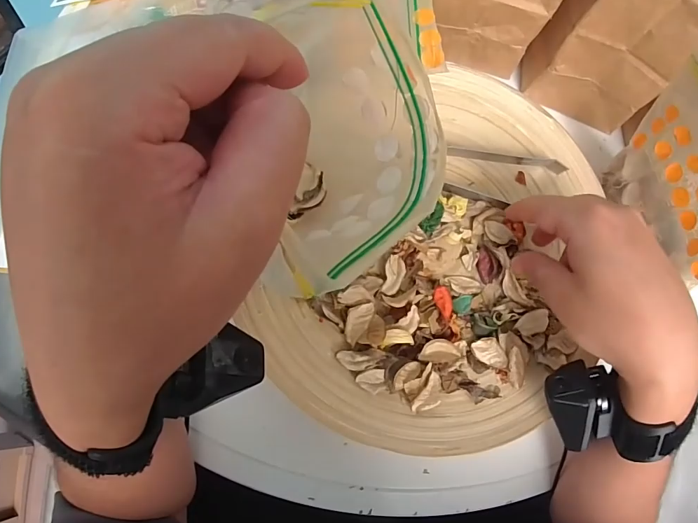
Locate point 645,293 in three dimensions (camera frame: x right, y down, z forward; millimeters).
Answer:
(143, 12, 174)

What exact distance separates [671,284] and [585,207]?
0.062 m

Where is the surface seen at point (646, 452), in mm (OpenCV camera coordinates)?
(172, 108, 189)

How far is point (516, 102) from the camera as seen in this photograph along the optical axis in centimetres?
32.3

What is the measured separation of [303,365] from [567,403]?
0.531ft

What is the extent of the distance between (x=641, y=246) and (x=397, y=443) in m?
0.185

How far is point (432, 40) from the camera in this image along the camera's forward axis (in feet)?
0.839

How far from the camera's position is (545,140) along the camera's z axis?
12.63 inches

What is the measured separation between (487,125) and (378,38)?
17.1cm

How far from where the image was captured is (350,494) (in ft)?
0.923

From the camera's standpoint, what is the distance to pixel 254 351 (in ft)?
0.570

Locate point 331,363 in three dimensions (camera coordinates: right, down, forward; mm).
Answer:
(-12, 65, 270)

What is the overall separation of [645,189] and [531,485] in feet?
0.849

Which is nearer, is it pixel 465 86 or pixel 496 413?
pixel 496 413

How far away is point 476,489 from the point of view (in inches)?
11.33

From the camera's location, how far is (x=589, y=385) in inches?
8.17

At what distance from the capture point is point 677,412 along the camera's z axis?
173 millimetres

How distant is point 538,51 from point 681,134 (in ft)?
0.530

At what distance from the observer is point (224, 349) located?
16.4 centimetres

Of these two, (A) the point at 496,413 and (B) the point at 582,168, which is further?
(B) the point at 582,168
